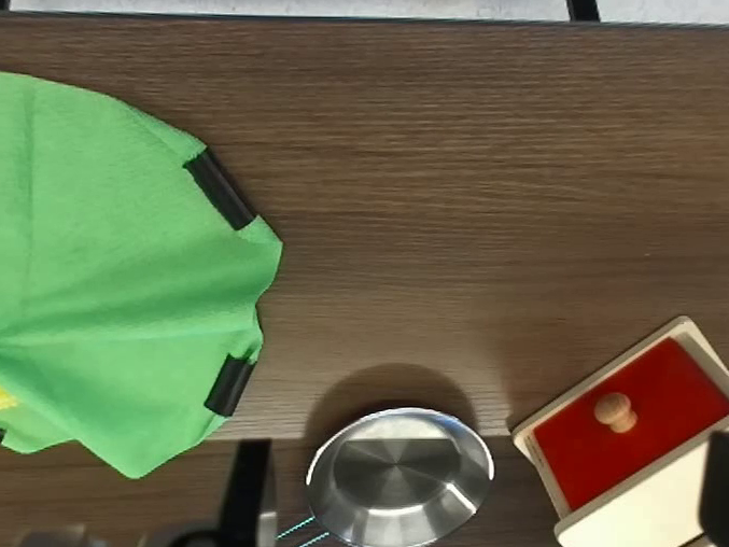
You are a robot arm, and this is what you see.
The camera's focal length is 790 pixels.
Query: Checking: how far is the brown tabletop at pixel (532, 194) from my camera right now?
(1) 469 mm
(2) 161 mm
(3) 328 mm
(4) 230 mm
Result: 1
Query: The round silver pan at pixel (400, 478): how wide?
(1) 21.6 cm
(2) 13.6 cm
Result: 2
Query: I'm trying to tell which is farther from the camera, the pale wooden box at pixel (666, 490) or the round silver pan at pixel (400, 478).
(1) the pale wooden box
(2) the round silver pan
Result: 2
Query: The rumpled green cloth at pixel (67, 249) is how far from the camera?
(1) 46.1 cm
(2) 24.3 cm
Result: 1
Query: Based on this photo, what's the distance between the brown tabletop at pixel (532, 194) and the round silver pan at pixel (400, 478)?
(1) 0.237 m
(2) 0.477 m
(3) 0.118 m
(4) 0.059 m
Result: 1
